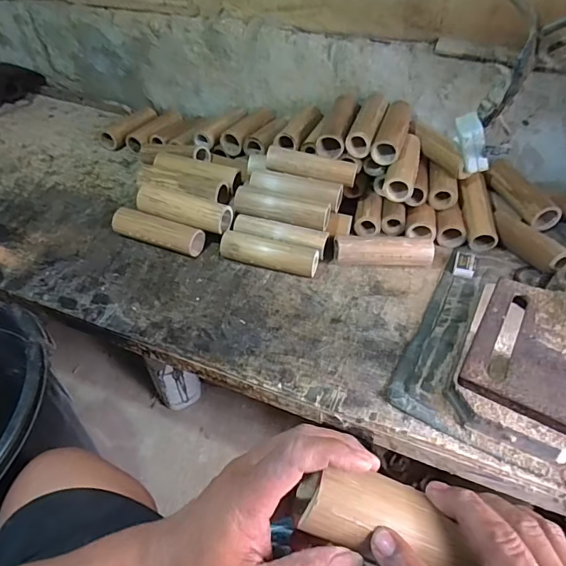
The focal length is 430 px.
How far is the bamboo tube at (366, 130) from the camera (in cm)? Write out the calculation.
Edge pixels: (378, 94), (353, 157)
True size ~ 14.5 cm
Size in the image = sqrt((378 - 353)**2 + (157 - 94)**2) = 68 px
Depth = focal length * true size / size in the image = 430 * 14.5 / 68 = 91.7 cm
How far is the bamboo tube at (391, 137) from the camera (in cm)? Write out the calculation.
Edge pixels: (406, 102), (379, 165)
True size ~ 14.0 cm
Size in the image = sqrt((406 - 379)**2 + (165 - 102)**2) = 69 px
Depth = focal length * true size / size in the image = 430 * 14.0 / 69 = 87.2 cm
